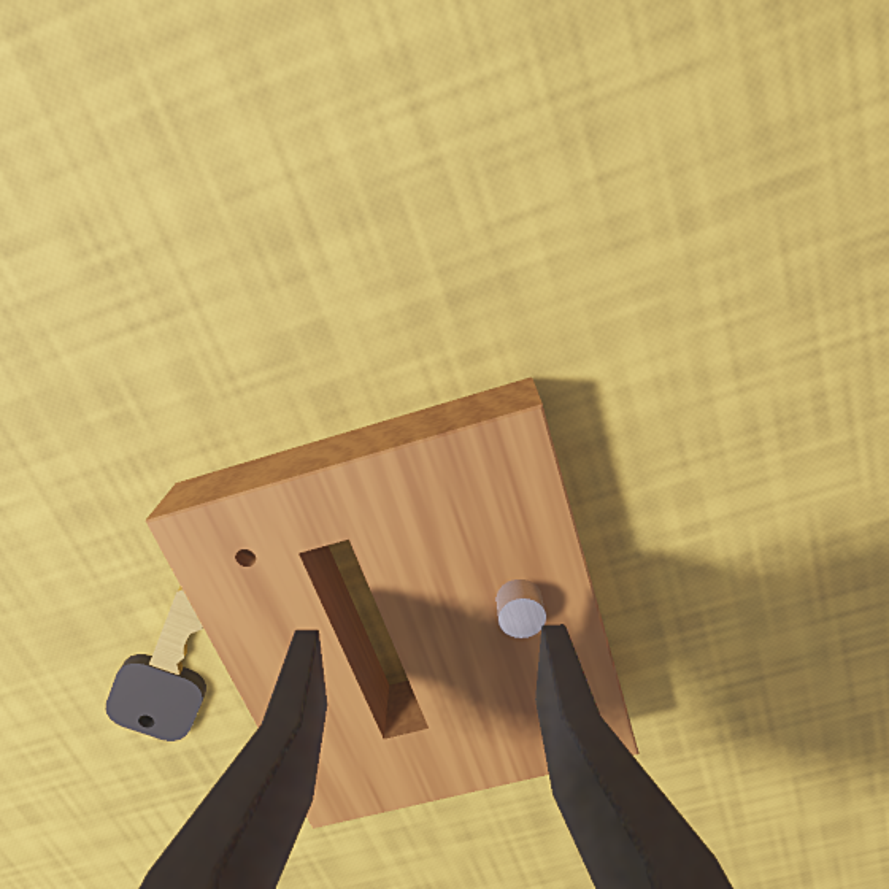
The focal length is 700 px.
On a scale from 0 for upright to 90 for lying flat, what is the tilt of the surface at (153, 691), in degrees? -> 90°
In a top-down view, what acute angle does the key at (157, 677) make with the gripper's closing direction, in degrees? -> 65°
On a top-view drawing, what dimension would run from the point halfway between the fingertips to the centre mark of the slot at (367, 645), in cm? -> 1.5 cm
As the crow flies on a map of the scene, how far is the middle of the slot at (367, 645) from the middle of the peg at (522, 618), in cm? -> 3.3 cm
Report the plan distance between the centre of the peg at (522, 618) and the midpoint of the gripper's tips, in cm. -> 1.8 cm
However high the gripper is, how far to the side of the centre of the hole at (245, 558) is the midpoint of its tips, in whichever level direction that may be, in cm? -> 4.0 cm
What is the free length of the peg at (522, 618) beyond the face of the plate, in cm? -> 0.7 cm
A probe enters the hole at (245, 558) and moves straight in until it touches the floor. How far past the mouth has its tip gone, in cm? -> 0.4 cm
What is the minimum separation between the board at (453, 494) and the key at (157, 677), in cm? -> 0.4 cm
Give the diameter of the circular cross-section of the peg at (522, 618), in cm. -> 0.9 cm
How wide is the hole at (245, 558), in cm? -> 0.4 cm
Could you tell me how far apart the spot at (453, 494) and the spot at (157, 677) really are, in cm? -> 9.0 cm
